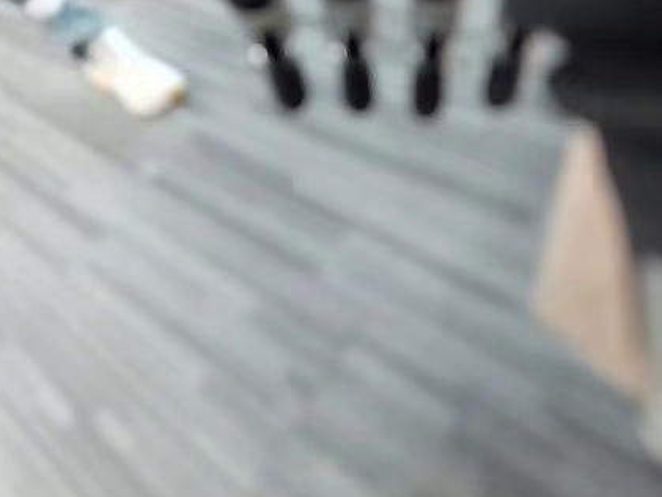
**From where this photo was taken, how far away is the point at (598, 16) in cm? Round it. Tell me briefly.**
It's about 8 cm away.

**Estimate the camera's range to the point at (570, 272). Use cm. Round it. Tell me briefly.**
Looks like 34 cm.

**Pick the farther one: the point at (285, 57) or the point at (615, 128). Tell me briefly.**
The point at (285, 57) is the farther one.

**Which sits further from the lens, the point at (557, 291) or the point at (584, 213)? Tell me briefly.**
The point at (557, 291) is deeper.

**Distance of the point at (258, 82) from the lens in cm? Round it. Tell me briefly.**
Roughly 87 cm.

